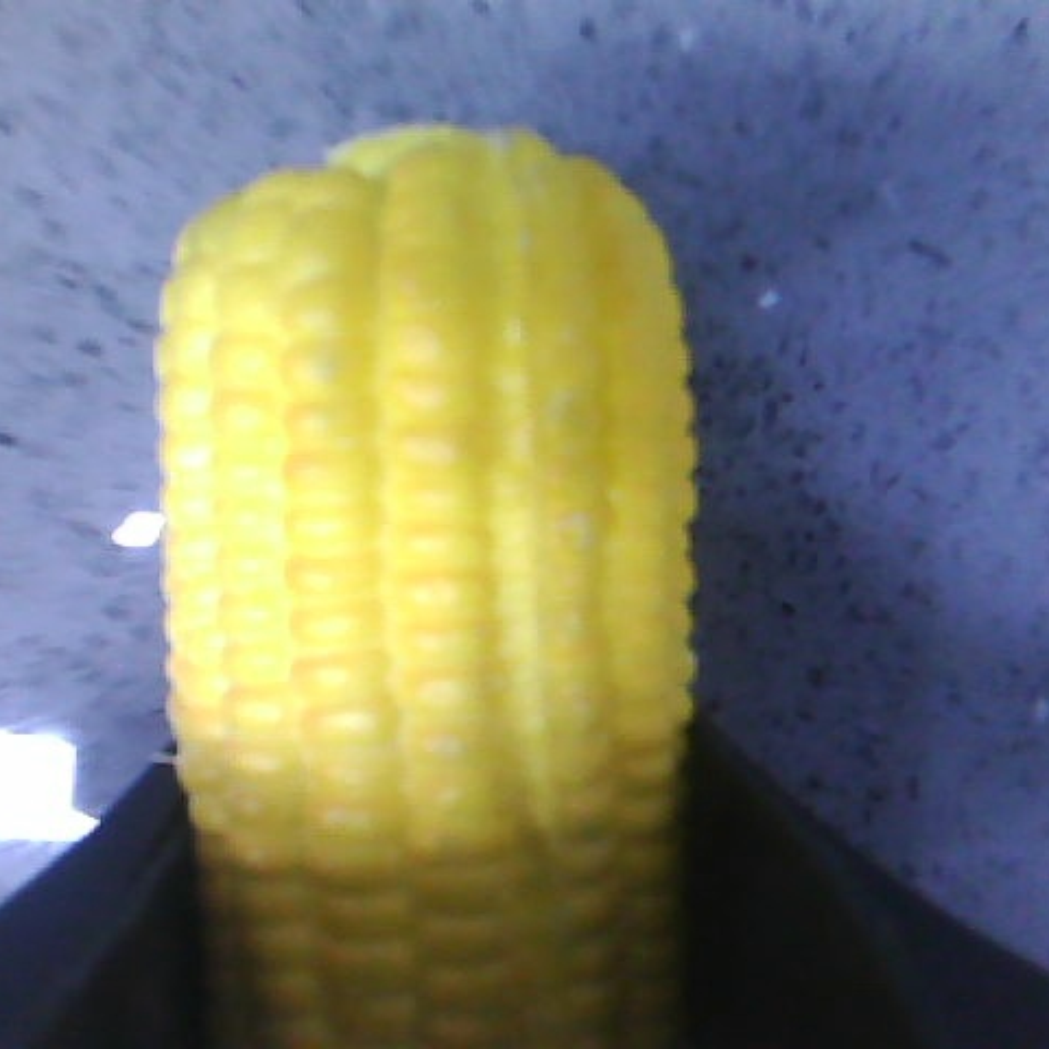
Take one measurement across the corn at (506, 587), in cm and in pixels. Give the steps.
Real size ≈ 4.4 cm
Edges: (164, 587), (691, 587)
Size in pixels = 691 − 164 = 527 px
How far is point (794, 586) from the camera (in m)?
0.152
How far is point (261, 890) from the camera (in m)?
0.085
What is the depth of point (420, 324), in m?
0.082
